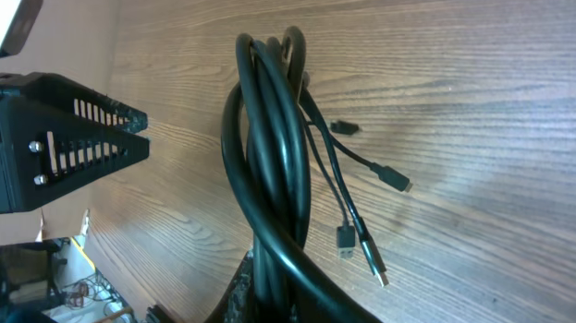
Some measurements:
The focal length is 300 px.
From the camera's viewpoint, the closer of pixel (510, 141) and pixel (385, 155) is pixel (510, 141).
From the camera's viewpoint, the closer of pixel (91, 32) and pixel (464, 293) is pixel (464, 293).
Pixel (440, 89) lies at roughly 31.2 cm from the camera.
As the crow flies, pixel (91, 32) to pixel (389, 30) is 78.8 cm.
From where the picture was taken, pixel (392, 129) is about 34.0 cm away.
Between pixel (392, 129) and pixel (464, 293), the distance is 17.8 cm.
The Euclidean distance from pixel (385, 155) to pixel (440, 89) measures 8.9 cm.
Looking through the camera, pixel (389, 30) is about 34.8 cm away.
